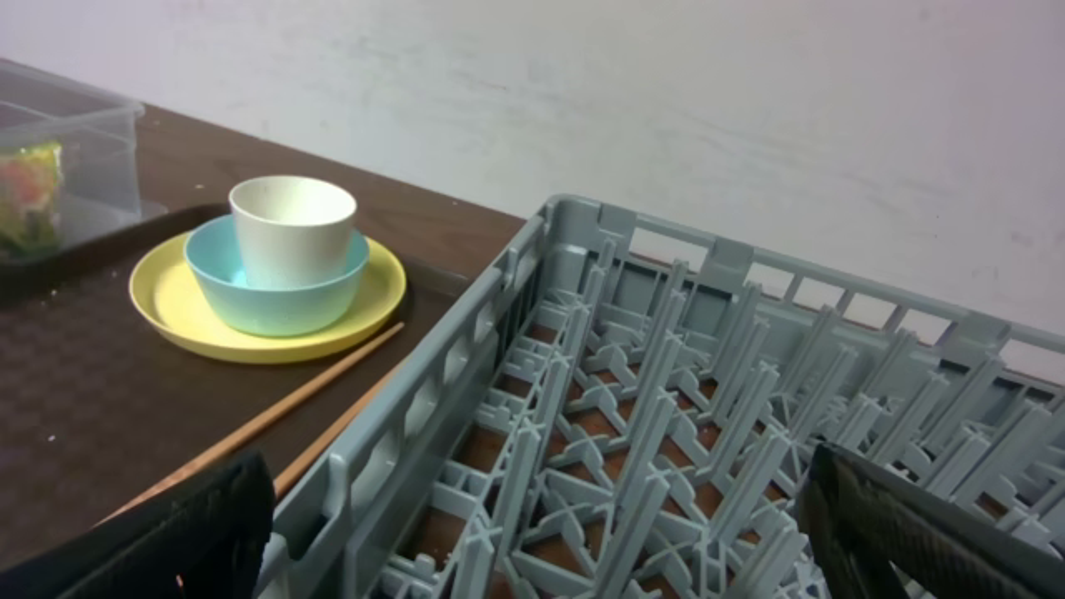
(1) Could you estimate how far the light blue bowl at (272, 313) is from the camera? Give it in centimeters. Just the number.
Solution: 34.5
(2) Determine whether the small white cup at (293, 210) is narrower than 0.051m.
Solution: no
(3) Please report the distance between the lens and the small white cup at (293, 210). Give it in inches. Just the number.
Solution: 14.5
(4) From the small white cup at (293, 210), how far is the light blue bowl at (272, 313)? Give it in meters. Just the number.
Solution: 0.074
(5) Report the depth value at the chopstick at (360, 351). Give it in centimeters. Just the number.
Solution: 36.9
